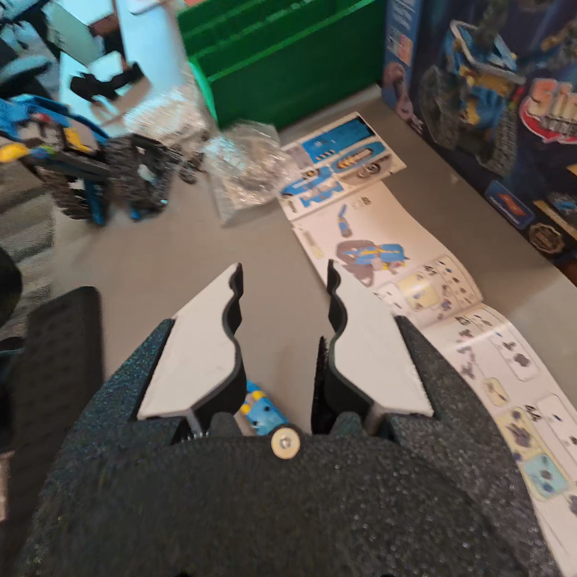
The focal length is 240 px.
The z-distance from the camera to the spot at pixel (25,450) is 25.4 cm.
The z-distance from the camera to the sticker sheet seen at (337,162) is 34.2 cm.
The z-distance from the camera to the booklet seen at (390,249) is 26.9 cm.
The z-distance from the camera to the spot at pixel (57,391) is 27.3 cm.
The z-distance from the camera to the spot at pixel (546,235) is 23.0 cm.
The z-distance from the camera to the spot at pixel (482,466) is 5.1 cm.
